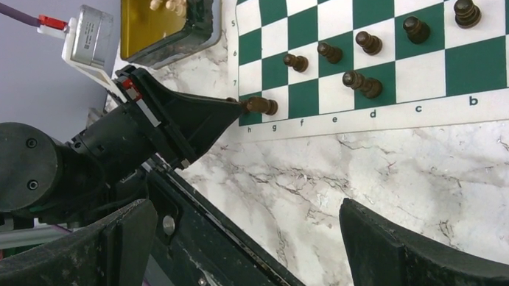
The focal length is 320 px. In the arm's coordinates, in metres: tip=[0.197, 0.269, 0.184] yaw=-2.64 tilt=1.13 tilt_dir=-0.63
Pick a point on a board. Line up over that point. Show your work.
Board: pixel (458, 79)
Spot straight below the gripper: (383, 199)
Error right in the image ≈ 0.062 m
Error up in the image ≈ 0.090 m
Image right, in the arm's axes = (cos(yaw), sin(yaw)) = (cos(-2.64), sin(-2.64)) = (-0.877, -0.481)
Image up, in the arm's axes = (-sin(yaw), cos(yaw)) = (0.481, -0.877)
Move = error right × image right + error up × image up = 0.062 × (-0.877, -0.481) + 0.090 × (0.481, -0.877) = (-0.011, -0.109) m
Goal = tip + move = (0.197, 0.269) + (-0.011, -0.109) = (0.186, 0.160) m
Length of the move = √((-0.011)² + (-0.109)²) = 0.110 m
Lined up before moving (within 0.02 m)? 0.110 ≥ 0.02, so no
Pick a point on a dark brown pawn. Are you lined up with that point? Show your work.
Dark brown pawn: pixel (330, 51)
Spot straight below the gripper: (383, 199)
Error right in the image ≈ -0.033 m
Error up in the image ≈ 0.135 m
Image right, in the arm's axes = (cos(yaw), sin(yaw)) = (cos(-2.64), sin(-2.64)) = (-0.877, -0.481)
Image up, in the arm's axes = (-sin(yaw), cos(yaw)) = (0.481, -0.877)
Move = error right × image right + error up × image up = -0.033 × (-0.877, -0.481) + 0.135 × (0.481, -0.877) = (0.094, -0.103) m
Goal = tip + move = (0.197, 0.269) + (0.094, -0.103) = (0.291, 0.166) m
Length of the move = √(0.094² + (-0.103)²) = 0.139 m
Lined up (within 0.02 m)? 0.139 ≥ 0.02, so no
